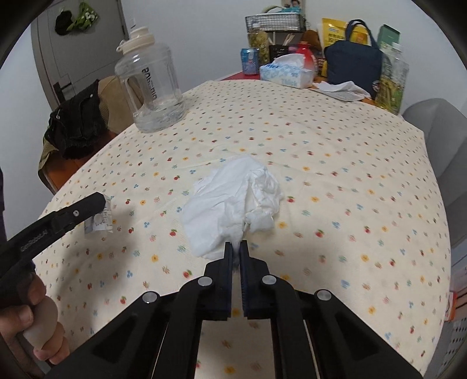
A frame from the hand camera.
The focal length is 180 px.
Can u tell how long the white tissue @ [240, 194] is
[millimeters] Number only.
93
Looking at this photo, is the white tissue @ [240, 194] or the bottle @ [146, 62] farther from where the picture was taken?
bottle
If I drew a straight line from the bottle @ [146, 62] to the white tissue @ [240, 194], how long would it be (millimeters)? Number only.
299
